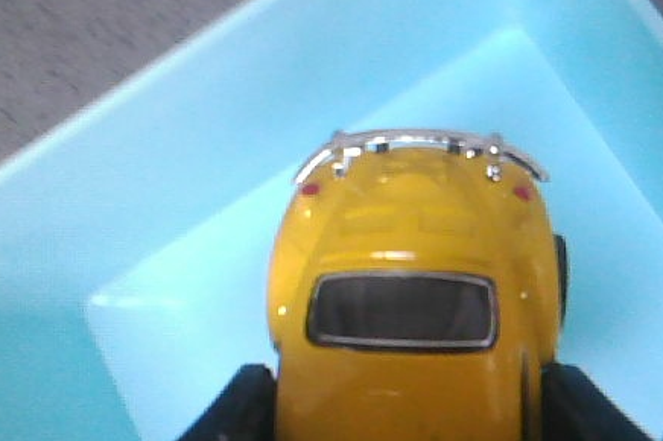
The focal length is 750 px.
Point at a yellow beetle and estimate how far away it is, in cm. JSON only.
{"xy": [417, 279], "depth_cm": 10.0}
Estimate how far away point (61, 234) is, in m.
0.262
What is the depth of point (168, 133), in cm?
23.7
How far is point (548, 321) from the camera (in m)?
0.113
